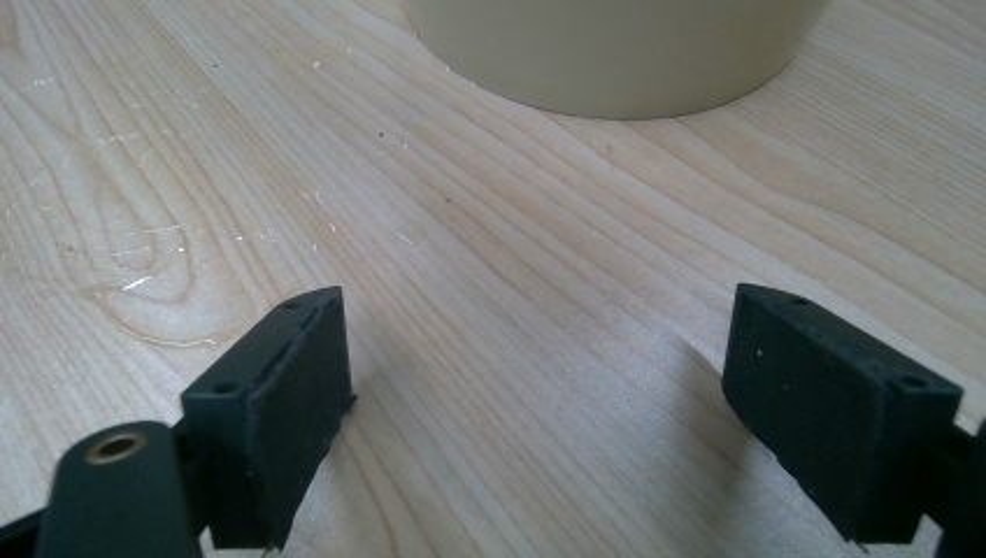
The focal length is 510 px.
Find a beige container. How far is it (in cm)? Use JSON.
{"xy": [603, 59], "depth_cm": 12.3}
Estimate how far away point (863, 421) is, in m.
0.06
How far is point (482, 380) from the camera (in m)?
0.10
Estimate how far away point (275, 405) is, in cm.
6.2
